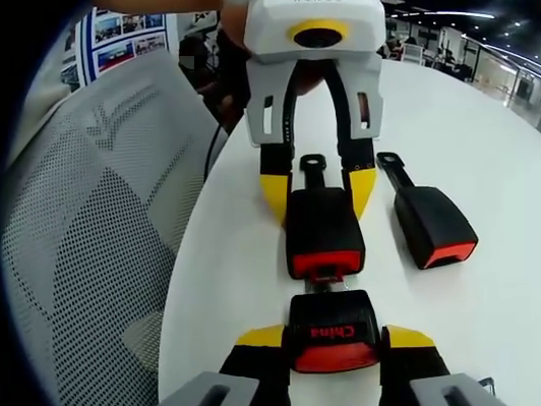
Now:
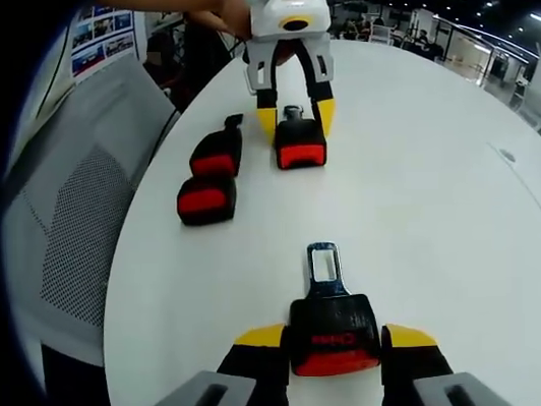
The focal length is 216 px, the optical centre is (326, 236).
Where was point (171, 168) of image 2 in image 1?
[232, 229]
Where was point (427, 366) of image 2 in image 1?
on the gripper
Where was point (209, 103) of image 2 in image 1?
hidden
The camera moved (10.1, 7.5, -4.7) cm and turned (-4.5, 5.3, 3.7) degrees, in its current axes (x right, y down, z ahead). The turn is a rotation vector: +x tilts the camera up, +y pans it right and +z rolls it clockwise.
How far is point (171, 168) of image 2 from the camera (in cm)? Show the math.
Same point in image 1: (232, 229)
Lens distortion: too large to triangulate
Depth by eye: about 21.7 cm
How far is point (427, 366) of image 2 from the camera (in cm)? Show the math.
Same point in image 1: it moves with the camera, so can't triangulate
Depth by eye: about 6.5 cm
